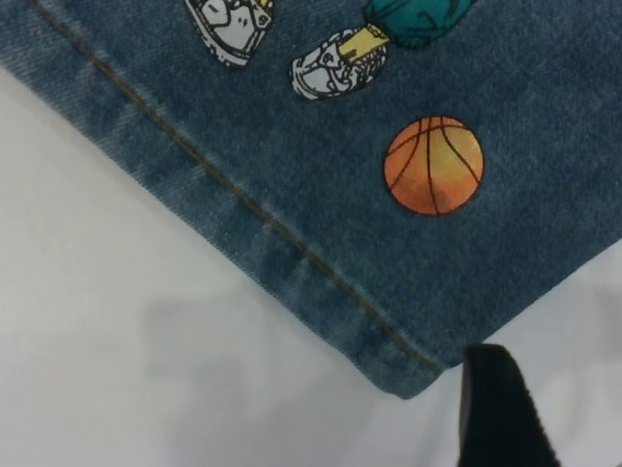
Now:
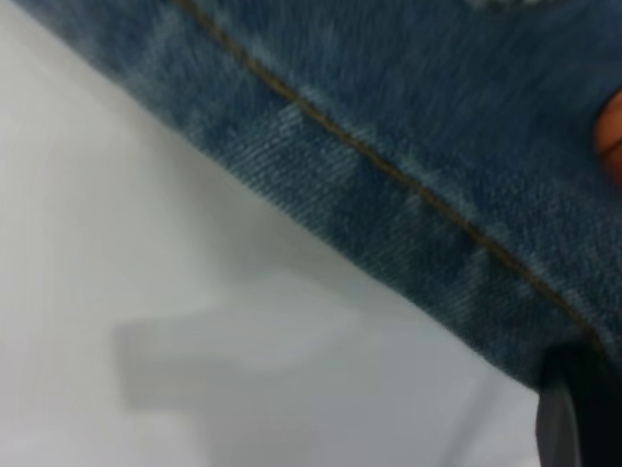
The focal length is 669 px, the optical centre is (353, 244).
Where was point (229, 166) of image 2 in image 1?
[219, 247]
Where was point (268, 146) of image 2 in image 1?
[243, 233]
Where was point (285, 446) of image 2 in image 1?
[267, 445]
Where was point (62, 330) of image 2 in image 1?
[114, 364]
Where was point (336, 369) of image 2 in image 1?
[299, 384]
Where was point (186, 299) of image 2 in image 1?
[195, 338]
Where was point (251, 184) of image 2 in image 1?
[234, 257]
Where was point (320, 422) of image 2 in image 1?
[291, 425]
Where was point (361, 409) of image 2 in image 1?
[320, 413]
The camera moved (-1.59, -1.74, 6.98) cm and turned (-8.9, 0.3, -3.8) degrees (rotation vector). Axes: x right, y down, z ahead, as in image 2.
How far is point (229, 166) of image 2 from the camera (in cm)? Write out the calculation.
Same point in image 1: (219, 247)
Lens distortion: small
Without the rotation = (219, 247) rotated by (8.9, -0.3, 3.8) degrees = (217, 133)
Shift in y = 133 - 166 = -33 px
Pixels from centre = 133 - 244 = -111 px
Depth = (focal length * move down - pixels from centre * move ahead) / shift = (669 * (-1.74) - (-111) * 6.98) / (-33) = (-1164.06 - (-774.78)) / (-33) = -389.28 / (-33) = 11.8 cm
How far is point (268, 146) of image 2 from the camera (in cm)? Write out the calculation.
Same point in image 1: (243, 233)
Lens distortion: small
Without the rotation = (243, 233) rotated by (8.9, -0.3, 3.8) degrees = (242, 120)
Shift in x = 242 - 268 = -26 px
Pixels from centre = 242 - 353 = -111 px
Depth = (focal length * move right - pixels from centre * move ahead) / shift = (669 * (-1.59) - (-111) * 6.98) / (-26) = (-1063.71 - (-774.78)) / (-26) = -288.93 / (-26) = 11.1 cm
